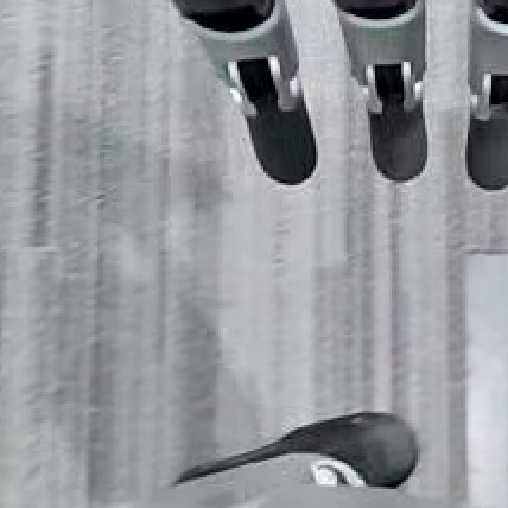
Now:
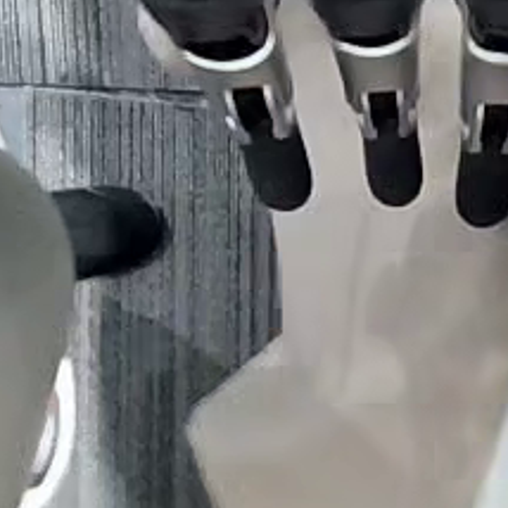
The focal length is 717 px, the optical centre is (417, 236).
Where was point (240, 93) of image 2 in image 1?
on the gripper
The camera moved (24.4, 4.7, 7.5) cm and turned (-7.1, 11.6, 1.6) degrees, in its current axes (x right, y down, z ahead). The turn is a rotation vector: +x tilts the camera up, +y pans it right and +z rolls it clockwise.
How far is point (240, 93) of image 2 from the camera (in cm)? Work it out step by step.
In image 1: it moves with the camera, so can't triangulate
Estimated depth ≈ 13.7 cm
